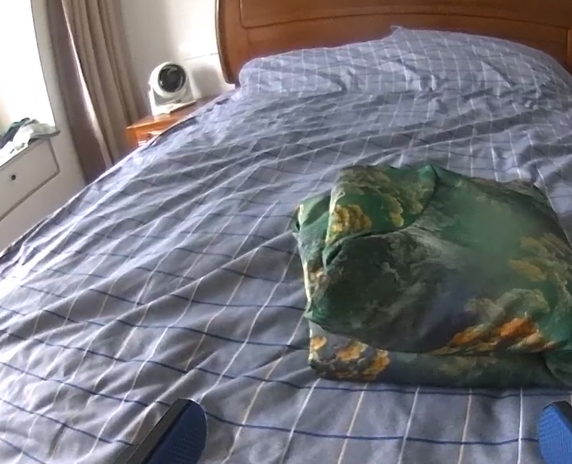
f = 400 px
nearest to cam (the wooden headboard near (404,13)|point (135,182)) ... point (135,182)
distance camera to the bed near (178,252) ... 577 millimetres
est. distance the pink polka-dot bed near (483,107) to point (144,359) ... not visible
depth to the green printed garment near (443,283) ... 288 millimetres
